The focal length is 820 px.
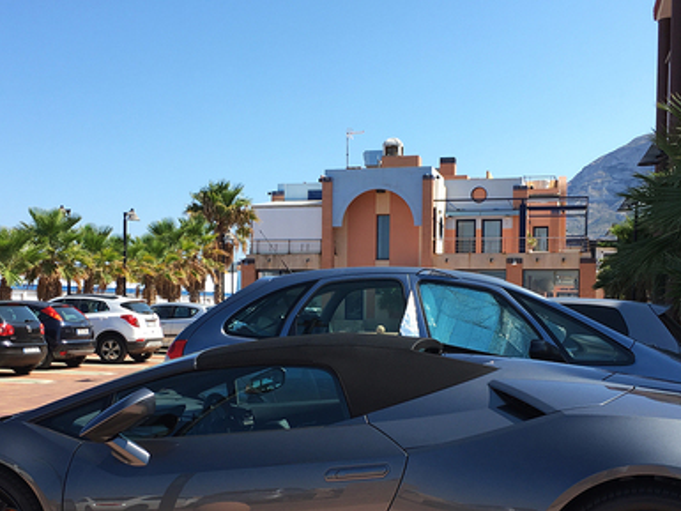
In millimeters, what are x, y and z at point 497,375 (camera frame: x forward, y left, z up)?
(3519, -676, -518)

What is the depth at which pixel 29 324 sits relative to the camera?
1645cm

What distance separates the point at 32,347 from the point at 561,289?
3128 centimetres

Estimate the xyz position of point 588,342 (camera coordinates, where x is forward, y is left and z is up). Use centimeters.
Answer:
(673, -203, -71)

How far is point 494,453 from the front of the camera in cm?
307

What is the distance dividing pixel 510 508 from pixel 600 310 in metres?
5.33

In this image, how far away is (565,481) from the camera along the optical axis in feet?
9.68

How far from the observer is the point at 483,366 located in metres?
3.58

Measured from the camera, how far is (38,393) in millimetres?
13381

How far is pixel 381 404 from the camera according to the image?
3313 mm

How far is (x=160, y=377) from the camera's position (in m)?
3.59

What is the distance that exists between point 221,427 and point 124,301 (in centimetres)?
1859

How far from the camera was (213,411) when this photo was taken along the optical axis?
3475 mm

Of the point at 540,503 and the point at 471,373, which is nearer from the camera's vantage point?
the point at 540,503

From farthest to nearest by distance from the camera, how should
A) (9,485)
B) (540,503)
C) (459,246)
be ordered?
(459,246) → (9,485) → (540,503)

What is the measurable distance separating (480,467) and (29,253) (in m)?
29.2

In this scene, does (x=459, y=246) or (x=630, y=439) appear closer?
(x=630, y=439)

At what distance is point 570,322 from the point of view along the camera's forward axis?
6.57 metres

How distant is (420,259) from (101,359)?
25715 mm

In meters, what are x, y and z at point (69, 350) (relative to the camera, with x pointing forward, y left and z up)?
(17.90, 5.97, -2.11)

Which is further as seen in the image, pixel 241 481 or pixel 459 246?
pixel 459 246

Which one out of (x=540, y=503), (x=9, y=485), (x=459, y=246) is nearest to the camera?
(x=540, y=503)

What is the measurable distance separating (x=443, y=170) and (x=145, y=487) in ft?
164
